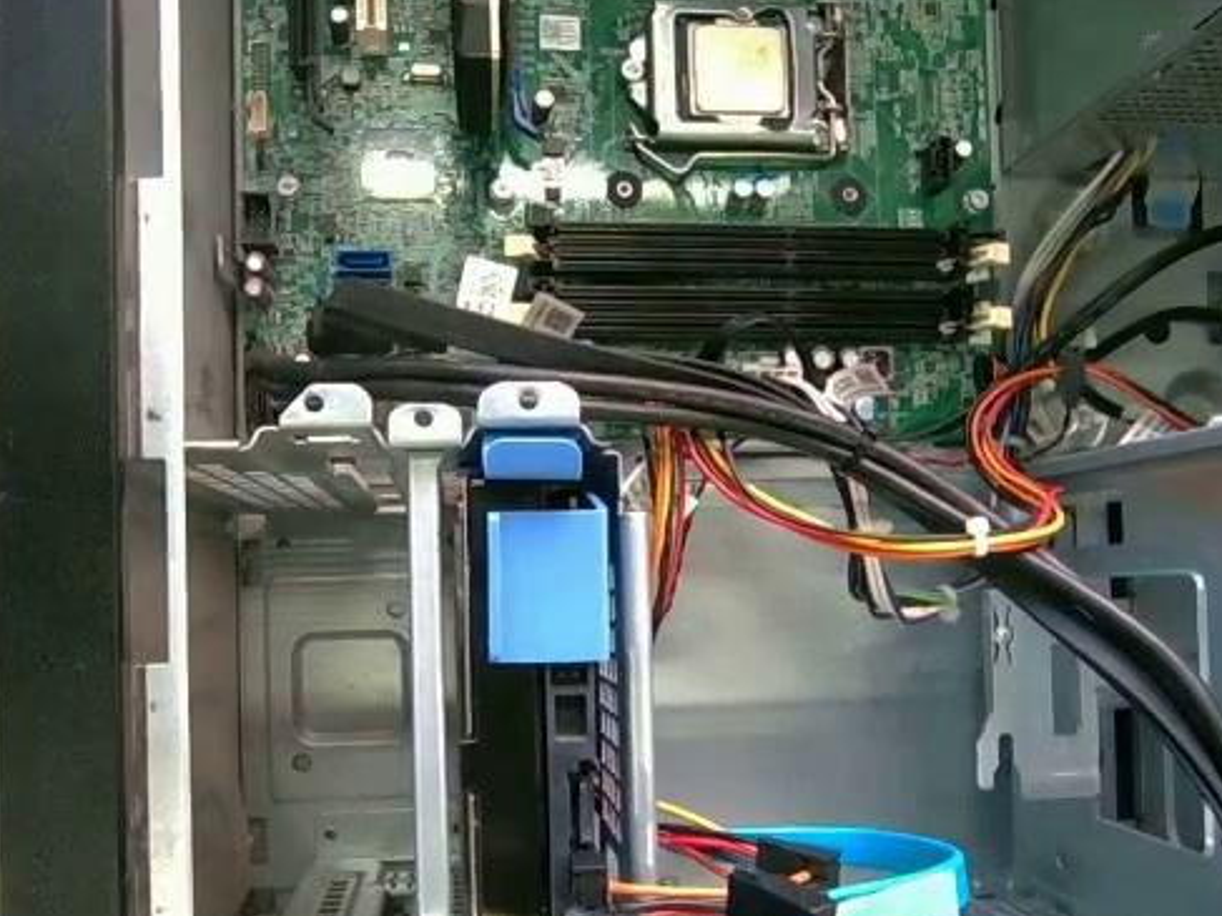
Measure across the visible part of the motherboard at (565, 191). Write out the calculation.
Real span ≈ 24.1 cm
Edges: (242, 191), (989, 191)
Span in pixels = 989 - 242 = 747 px
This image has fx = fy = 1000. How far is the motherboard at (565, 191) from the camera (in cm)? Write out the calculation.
Depth = focal length × real span / span in pixels = 1000 × 24.1 / 747 = 32.3 cm
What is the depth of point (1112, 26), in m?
0.280
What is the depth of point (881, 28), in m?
0.325
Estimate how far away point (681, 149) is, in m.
0.316
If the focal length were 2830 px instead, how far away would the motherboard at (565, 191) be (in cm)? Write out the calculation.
Depth = focal length × real span / span in pixels = 2830 × 24.1 / 747 = 91.3 cm
